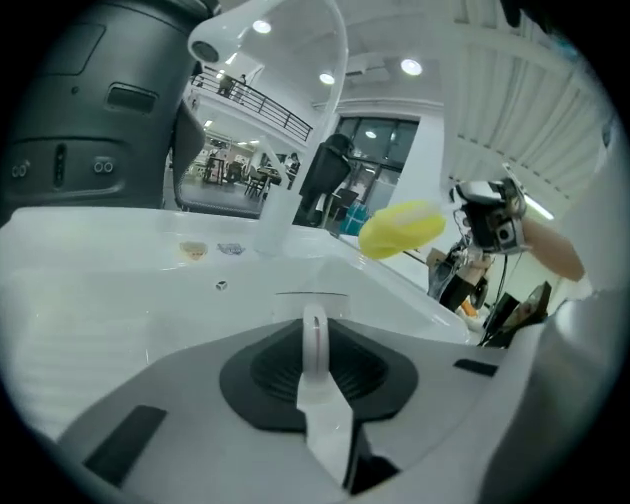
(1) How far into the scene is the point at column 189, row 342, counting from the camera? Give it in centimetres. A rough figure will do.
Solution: about 16 cm
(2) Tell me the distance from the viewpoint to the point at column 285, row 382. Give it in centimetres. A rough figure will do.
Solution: about 7 cm
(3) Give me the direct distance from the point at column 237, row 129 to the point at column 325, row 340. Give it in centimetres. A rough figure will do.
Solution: about 578 cm
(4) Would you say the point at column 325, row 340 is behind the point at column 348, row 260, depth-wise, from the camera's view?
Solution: no
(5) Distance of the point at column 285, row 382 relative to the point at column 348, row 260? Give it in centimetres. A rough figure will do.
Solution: about 33 cm
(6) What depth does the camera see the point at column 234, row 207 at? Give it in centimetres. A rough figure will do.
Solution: about 61 cm
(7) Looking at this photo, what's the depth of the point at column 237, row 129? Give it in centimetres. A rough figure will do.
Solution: about 358 cm
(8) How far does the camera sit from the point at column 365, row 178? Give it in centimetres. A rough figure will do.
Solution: about 470 cm
